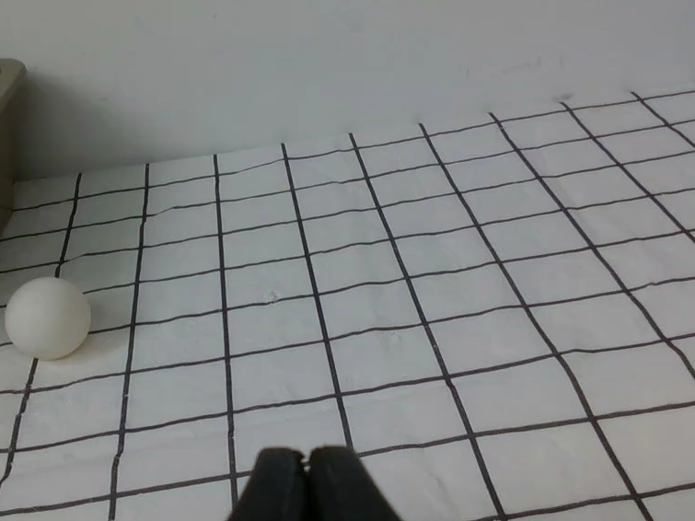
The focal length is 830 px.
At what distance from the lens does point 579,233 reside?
0.454 m

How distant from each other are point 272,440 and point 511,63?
346 millimetres

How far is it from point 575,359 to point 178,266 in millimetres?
221

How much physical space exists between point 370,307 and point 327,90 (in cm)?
21.6

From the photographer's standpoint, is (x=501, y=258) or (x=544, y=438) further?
(x=501, y=258)

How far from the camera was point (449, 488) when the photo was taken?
31.5cm

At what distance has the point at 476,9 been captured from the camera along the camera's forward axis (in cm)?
56.0

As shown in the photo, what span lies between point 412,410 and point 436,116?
0.973 feet

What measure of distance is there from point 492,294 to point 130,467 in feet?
0.627

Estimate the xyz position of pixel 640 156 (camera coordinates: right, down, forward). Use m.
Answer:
(0.174, -0.062, 0.520)

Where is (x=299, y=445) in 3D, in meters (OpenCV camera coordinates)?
(-0.019, 0.076, 0.339)

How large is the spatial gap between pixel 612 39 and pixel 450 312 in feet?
0.904

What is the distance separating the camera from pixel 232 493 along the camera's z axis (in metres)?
0.320

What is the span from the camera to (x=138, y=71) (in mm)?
558

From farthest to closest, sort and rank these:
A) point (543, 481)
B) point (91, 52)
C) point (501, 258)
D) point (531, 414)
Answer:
point (91, 52) → point (501, 258) → point (531, 414) → point (543, 481)

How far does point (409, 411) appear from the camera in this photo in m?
0.351

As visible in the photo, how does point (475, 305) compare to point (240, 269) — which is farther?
point (240, 269)

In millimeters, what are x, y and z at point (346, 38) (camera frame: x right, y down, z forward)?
(-1, -147, 561)

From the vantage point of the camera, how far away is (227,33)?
55.1 centimetres

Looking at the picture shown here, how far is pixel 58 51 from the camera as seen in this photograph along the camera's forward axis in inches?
21.45

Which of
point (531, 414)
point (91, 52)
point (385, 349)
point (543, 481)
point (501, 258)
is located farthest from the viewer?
point (91, 52)

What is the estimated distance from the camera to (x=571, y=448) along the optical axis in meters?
0.326

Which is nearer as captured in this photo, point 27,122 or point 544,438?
point 544,438
